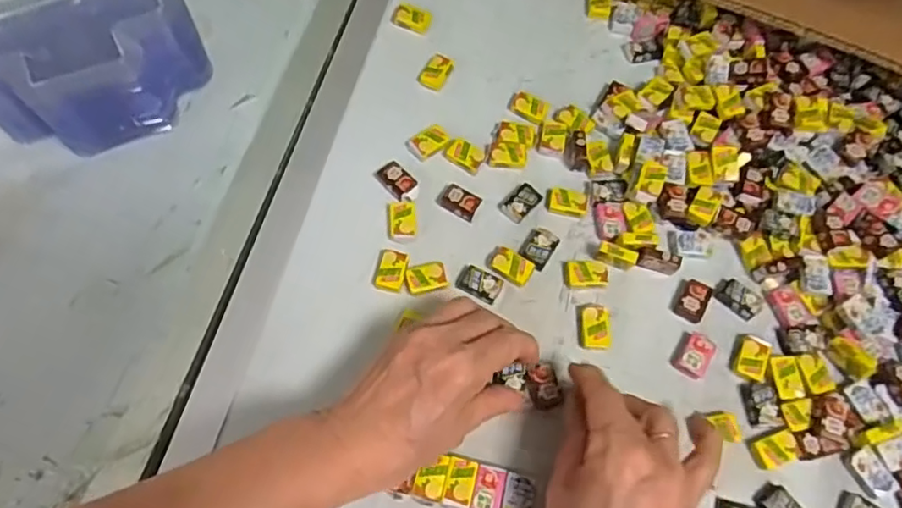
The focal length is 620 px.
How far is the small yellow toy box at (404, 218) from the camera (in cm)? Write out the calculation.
Endpoints: (402, 200), (402, 239)
Real size ≈ 2.5 cm
Size in the image = 239 - 200 = 39 px
Depth = focal length · real size / size in the image = 620 · 2.5 / 39 = 39.7 cm
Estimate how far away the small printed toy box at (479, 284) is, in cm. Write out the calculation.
Endpoints: (459, 272), (500, 294)
Real size ≈ 2.9 cm
Size in the image = √((500 - 459)² + (294 - 272)²) = 47 px
Depth = focal length · real size / size in the image = 620 · 2.9 / 47 = 38.3 cm
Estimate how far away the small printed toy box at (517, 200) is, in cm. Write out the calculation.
Endpoints: (534, 188), (506, 216)
Real size ≈ 2.7 cm
Size in the image = √((534 - 506)² + (216 - 188)²) = 40 px
Depth = focal length · real size / size in the image = 620 · 2.7 / 40 = 41.9 cm
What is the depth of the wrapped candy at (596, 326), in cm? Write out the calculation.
Endpoints: (594, 304), (594, 349)
Real size ≈ 2.9 cm
Size in the image = 349 - 304 = 45 px
Depth = focal length · real size / size in the image = 620 · 2.9 / 45 = 40.0 cm
